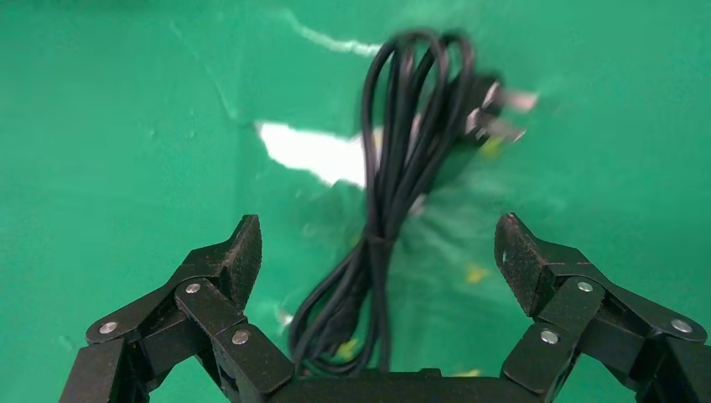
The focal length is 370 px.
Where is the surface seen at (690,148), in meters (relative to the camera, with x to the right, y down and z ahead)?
(0.154, -0.027, 0.167)

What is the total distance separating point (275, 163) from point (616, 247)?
0.19m

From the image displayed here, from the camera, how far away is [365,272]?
0.19m

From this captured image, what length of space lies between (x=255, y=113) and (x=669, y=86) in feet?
0.70

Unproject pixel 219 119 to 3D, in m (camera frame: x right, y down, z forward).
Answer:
(-0.086, -0.054, 0.228)

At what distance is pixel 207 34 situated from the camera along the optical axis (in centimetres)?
22.4

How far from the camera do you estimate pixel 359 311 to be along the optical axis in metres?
0.20

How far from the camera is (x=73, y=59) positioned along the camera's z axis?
0.25 m

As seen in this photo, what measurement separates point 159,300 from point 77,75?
237 millimetres

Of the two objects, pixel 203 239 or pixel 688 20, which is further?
pixel 203 239

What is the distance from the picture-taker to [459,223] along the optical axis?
196 mm

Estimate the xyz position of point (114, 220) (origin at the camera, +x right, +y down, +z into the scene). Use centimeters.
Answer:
(-17.2, 1.0, 25.8)

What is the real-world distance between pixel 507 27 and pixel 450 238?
11.1 cm

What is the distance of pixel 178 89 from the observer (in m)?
0.23

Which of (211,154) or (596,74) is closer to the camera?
(596,74)

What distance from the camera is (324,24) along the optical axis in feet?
0.67

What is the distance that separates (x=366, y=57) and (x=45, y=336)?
326 mm

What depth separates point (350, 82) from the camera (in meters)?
0.20

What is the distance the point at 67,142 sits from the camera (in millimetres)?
262

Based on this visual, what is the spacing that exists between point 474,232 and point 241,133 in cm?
14.9

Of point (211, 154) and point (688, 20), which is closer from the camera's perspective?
point (688, 20)
